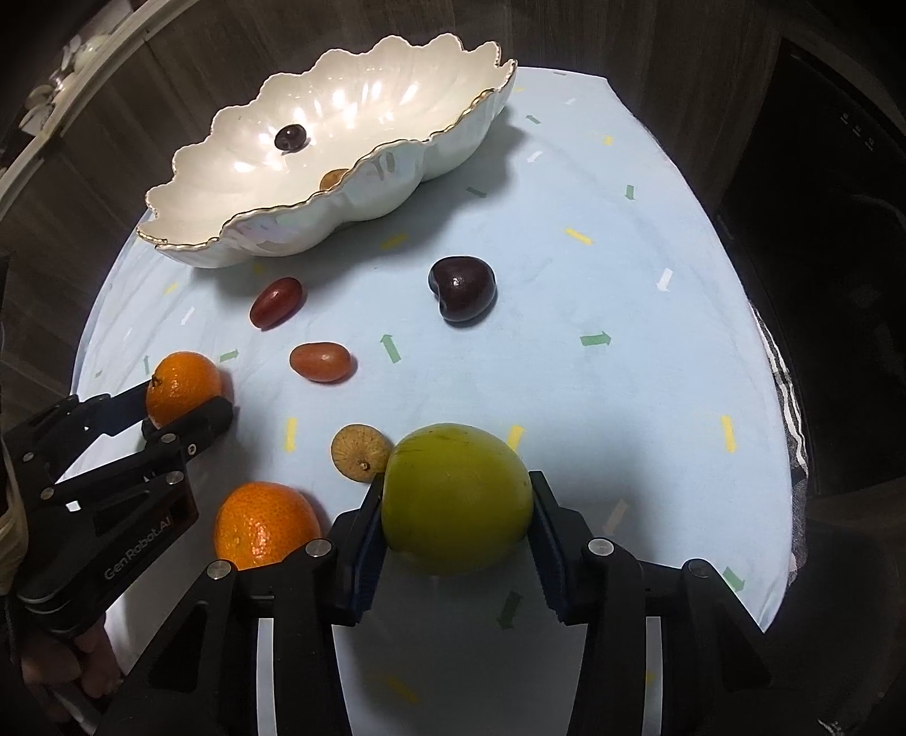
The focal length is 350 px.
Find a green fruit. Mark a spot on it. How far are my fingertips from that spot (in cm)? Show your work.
Where the fingertips would meet: at (461, 486), depth ≈ 12.9 cm
Green fruit: at (457, 499), depth ≈ 8.5 cm
Forward = object depth - fingertip depth = 8.5 - 12.9 = -4.4 cm
Right of the fingertips ≈ -0.1 cm
Down from the fingertips ≈ -0.9 cm
Distance = √(forward² + right² + down²) = √((-4.4)² + (-0.1)² + (-0.9)²) = 4.5 cm
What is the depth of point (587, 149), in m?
0.188
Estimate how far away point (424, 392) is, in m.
0.145
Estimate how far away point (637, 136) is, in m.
0.186
